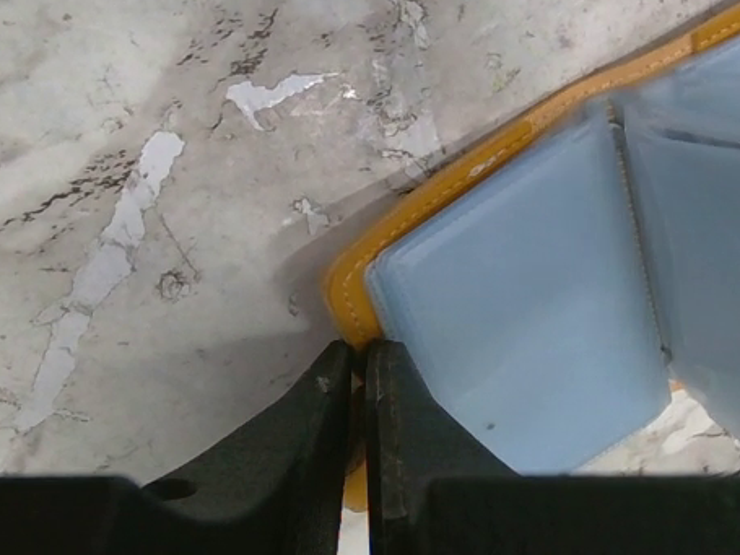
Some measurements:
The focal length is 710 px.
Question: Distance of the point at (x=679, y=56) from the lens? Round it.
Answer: 0.16 meters

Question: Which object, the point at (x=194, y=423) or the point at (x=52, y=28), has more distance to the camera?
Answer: the point at (x=194, y=423)

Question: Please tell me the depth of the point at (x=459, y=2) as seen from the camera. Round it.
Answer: 0.14 meters

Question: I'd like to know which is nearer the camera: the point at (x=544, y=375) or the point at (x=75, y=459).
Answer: the point at (x=75, y=459)

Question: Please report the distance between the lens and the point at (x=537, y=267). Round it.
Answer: 0.16 meters

